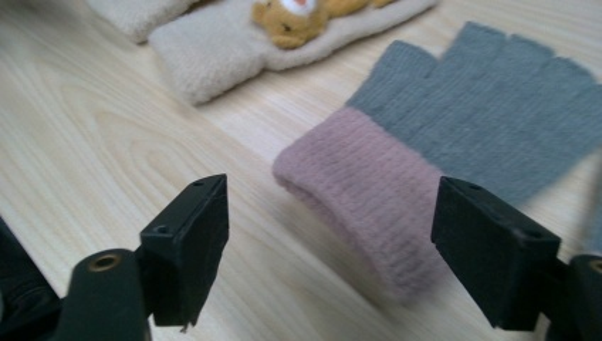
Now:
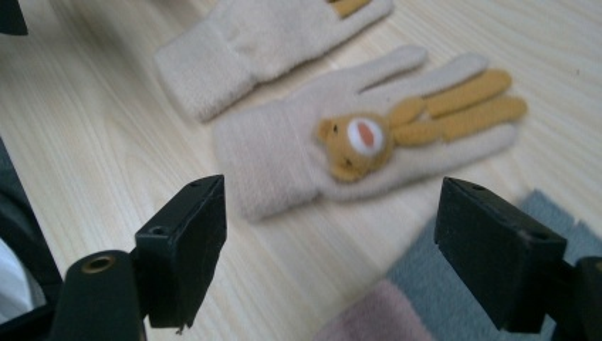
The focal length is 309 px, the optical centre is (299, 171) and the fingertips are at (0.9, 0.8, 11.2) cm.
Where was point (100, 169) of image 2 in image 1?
[33, 103]
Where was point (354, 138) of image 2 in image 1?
[286, 1]
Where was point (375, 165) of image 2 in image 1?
[313, 28]
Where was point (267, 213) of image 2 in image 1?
[214, 88]
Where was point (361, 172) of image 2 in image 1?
[301, 37]
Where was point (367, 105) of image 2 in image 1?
out of view
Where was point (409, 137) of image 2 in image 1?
[341, 3]
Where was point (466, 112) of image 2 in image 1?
out of view
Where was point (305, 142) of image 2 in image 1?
[244, 28]
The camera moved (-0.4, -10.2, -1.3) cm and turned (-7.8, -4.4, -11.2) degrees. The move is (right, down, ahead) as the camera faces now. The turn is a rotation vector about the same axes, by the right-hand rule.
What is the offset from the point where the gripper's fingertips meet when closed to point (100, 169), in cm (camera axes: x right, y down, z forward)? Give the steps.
In image 1: (33, 103)
Lens distortion: small
Corrected for the turn = (33, 103) rotated by (7.8, 4.4, 11.2) degrees = (82, 14)
Shift in y = 14 − 169 = -155 px
Pixels from centre = 14 − 171 = -157 px
Depth = (focal length × move down − pixels from centre × move ahead) ÷ shift = (309 × (-10.2) − (-157) × (-1.3)) ÷ (-155) = (-3151.8 − 204.1) ÷ (-155) = -3355.9 ÷ (-155) = 21.7 cm
Right of the camera ≈ -14.2 cm
Down from the camera ≈ -0.1 cm
From the fingertips = (right, down, depth) − fingertips = (-14.2, -0.1, 21.7) − (0.9, 0.8, 11.2) = (-15.1, -0.9, 10.5) cm
Between the fingers? no
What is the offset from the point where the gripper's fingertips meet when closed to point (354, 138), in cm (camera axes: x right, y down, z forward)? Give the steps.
In image 1: (286, 1)
Lens distortion: small
Corrected for the turn = (286, 1) rotated by (7.8, 4.4, 11.2) degrees = (350, -56)
Shift in y = -56 − 138 = -194 px
Pixels from centre = -56 − 171 = -227 px
Depth = (focal length × move down − pixels from centre × move ahead) ÷ shift = (309 × (-10.2) − (-227) × (-1.3)) ÷ (-194) = (-3151.8 − 295.1) ÷ (-194) = -3446.9 ÷ (-194) = 17.8 cm
Right of the camera = (x − centre x) × depth ÷ focal length = (354 − 299) × 17.8 ÷ 309 = 3.2 cm
Down from the camera = (y − centre y) × depth ÷ focal length = (138 − 171) × 17.8 ÷ 309 = -1.9 cm
From the fingertips = (right, down, depth) − fingertips = (3.2, -1.9, 17.8) − (0.9, 0.8, 11.2) = (2.3, -2.7, 6.6) cm
Between the fingers? no
